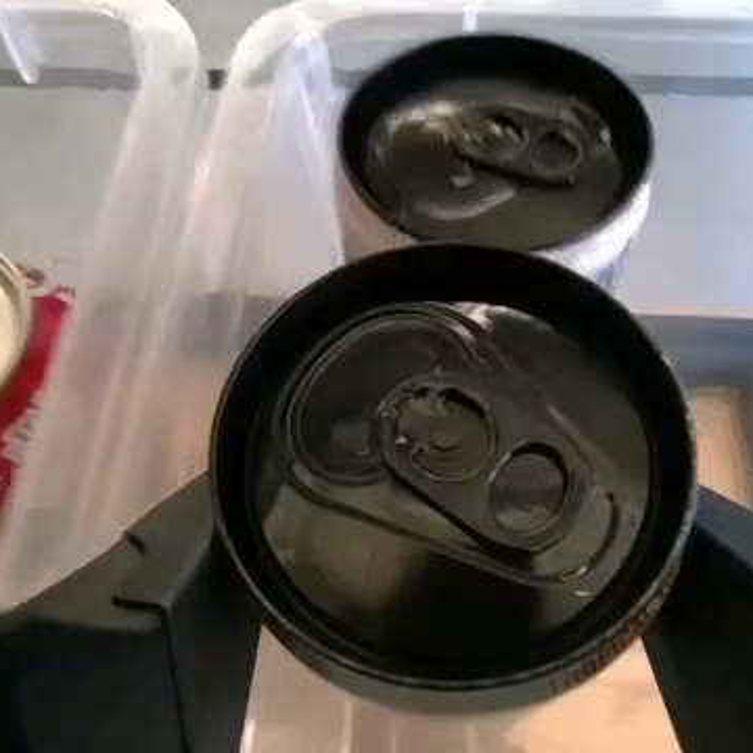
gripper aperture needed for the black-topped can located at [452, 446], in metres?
0.056 m.
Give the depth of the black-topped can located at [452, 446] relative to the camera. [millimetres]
83 mm.
